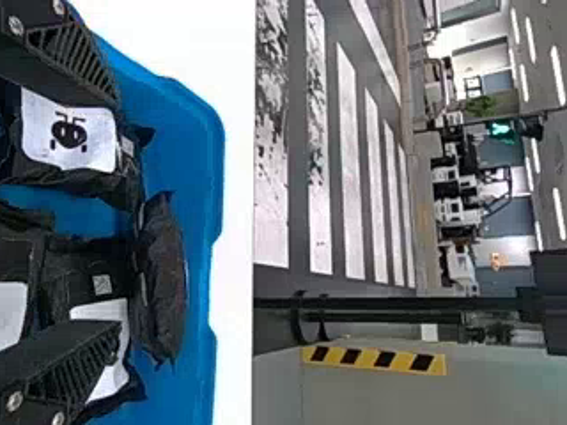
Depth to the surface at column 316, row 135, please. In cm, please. Around 295.2 cm.
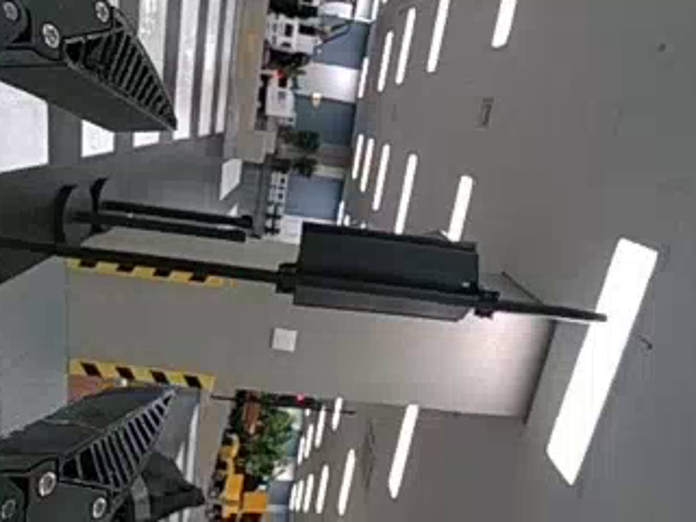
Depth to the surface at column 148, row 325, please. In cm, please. Around 252.0 cm.
